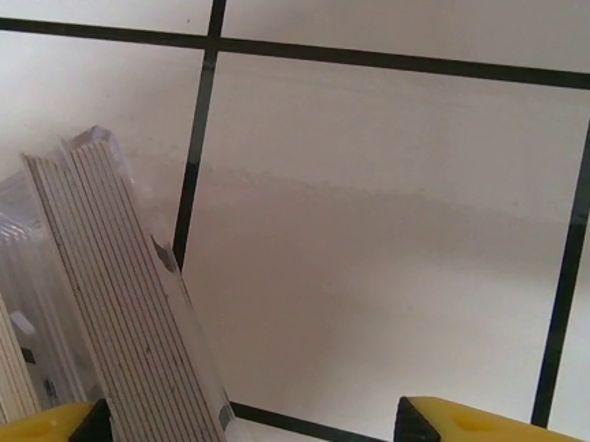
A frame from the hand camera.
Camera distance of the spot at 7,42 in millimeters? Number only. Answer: 160
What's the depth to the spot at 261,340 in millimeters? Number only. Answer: 148
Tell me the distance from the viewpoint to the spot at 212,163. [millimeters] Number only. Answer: 150
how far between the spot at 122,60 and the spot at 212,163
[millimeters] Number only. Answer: 41
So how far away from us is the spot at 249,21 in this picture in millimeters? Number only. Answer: 149
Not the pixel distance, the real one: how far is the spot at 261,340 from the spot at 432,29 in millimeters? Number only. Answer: 93
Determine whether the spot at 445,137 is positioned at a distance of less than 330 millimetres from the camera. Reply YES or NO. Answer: YES
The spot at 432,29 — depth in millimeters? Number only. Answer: 143
